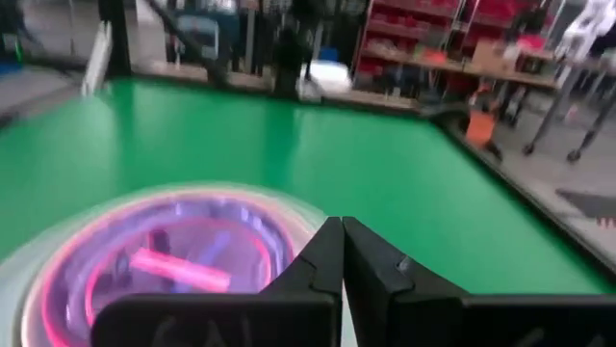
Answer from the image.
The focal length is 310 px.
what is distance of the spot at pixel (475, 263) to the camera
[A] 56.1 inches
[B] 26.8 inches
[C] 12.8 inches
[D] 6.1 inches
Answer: C
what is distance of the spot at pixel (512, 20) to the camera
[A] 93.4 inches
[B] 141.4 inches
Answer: B
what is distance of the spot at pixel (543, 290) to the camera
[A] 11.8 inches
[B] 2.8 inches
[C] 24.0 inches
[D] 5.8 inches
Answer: A
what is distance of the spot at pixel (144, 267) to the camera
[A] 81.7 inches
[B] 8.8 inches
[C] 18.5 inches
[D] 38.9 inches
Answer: B
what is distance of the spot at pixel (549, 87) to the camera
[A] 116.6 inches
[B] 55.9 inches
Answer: A
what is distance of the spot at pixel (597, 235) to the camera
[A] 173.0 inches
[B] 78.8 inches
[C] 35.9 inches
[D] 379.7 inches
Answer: B
